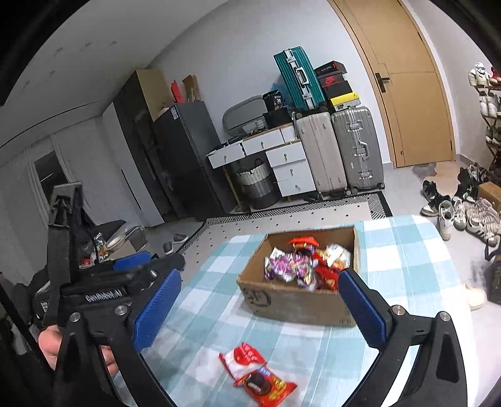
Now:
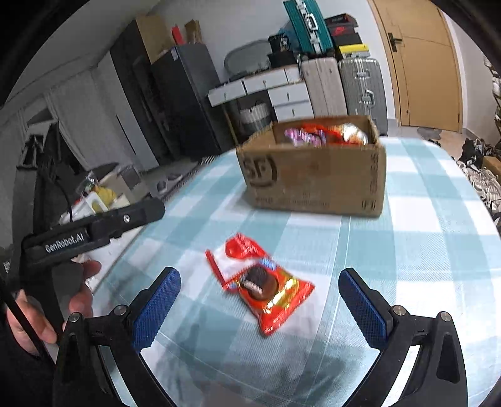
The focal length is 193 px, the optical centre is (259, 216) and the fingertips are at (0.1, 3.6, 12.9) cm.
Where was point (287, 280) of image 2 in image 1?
[277, 383]
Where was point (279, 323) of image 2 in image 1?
out of view
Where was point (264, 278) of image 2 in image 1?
[262, 382]
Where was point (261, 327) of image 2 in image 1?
out of view
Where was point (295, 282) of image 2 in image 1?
[283, 384]
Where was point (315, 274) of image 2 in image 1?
[299, 375]
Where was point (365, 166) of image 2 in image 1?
[339, 301]
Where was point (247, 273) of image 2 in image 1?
[250, 377]
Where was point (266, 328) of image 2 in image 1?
out of view
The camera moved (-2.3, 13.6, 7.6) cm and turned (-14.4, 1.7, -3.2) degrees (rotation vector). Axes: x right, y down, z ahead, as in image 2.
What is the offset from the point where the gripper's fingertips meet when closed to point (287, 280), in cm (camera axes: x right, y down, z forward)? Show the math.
Same point in image 1: (277, 383)
Lens distortion: too large to triangulate
Depth ≈ 20.2 cm
Right of the camera ≈ 3.1 cm
Down from the camera ≈ 7.0 cm
Offset = (right, down, depth) − fingertips = (3.1, 7.0, 20.2) − (0.1, 3.6, 12.9) = (3.0, 3.4, 7.3) cm
Between the fingers? no
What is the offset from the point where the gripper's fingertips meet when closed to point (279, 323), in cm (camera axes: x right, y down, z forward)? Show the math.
Same point in image 1: out of view, so can't triangulate
Depth ≈ 18.2 cm
Right of the camera ≈ 2.1 cm
Down from the camera ≈ 11.5 cm
Offset = (right, down, depth) − fingertips = (2.1, 11.5, 18.2) − (0.1, 3.6, 12.9) = (2.0, 7.9, 5.3) cm
Between the fingers? no
